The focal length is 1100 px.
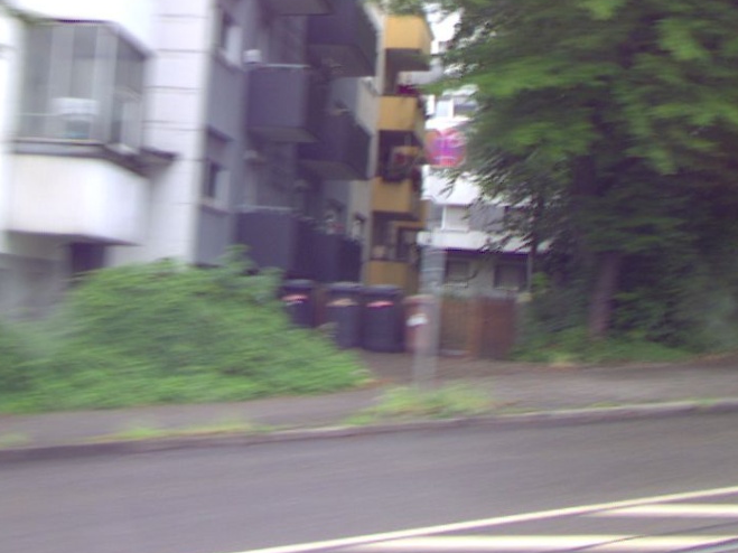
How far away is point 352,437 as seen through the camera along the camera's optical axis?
10.4m

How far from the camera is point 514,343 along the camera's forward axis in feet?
63.1

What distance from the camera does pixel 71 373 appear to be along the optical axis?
1136 cm

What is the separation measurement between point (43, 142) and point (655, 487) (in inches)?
362

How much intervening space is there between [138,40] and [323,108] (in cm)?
1138

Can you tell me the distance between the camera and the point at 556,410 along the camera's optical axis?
499 inches

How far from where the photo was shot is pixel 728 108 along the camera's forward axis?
14948mm

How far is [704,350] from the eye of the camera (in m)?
19.2

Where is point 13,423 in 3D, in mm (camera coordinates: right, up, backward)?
(-3080, -1231, -9258)

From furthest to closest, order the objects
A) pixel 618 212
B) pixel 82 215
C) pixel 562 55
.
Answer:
pixel 618 212 > pixel 562 55 > pixel 82 215

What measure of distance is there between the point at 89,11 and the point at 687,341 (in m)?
11.4

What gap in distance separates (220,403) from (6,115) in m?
5.48

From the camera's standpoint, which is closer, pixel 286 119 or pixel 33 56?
pixel 33 56

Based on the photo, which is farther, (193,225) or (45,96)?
(193,225)

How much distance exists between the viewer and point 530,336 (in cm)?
1901

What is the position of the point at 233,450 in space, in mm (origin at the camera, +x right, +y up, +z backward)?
(-1173, -1434, -9400)

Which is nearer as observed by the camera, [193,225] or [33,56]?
[33,56]

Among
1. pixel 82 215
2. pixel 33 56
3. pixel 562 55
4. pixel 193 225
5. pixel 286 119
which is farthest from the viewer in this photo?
pixel 286 119

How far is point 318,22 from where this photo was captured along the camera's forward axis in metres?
26.9

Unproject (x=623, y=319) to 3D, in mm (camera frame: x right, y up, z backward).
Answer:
(4233, -692, -19689)

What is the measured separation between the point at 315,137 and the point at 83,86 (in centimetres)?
1036

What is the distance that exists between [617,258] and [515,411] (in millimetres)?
8640

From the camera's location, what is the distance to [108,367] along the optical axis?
38.5 ft
